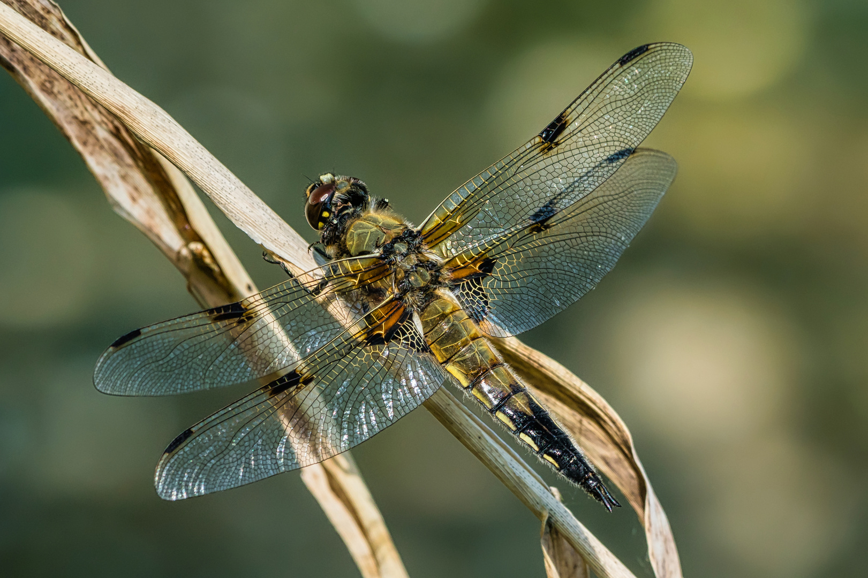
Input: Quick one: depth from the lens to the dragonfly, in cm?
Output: 6.6 centimeters.
